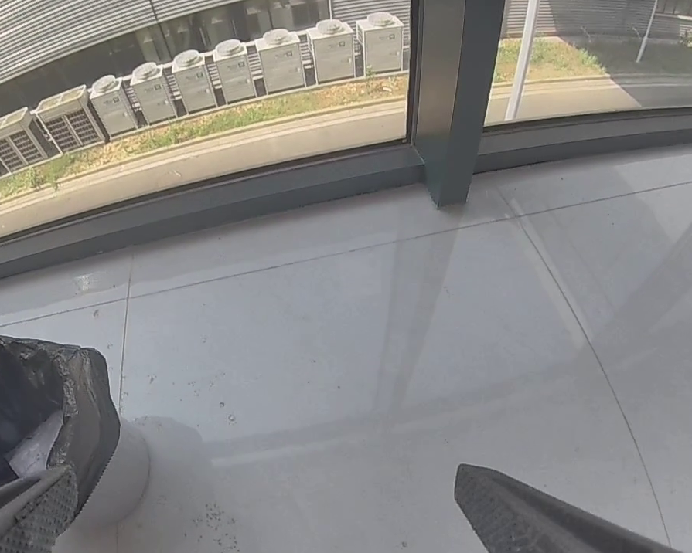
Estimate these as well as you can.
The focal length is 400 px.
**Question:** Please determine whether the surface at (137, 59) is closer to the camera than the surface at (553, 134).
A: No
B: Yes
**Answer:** B

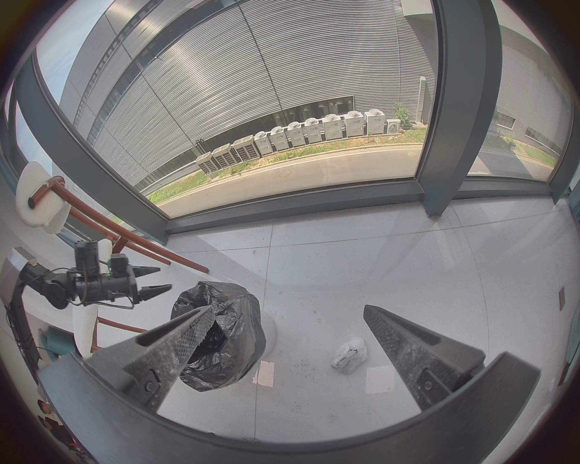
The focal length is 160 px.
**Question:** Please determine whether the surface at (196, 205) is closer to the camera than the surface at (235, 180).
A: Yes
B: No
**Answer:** B

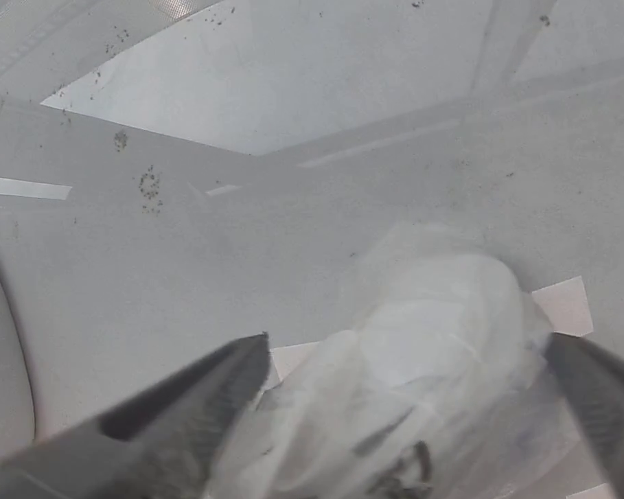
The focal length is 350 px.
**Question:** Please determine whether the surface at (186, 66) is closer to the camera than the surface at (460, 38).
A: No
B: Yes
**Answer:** A

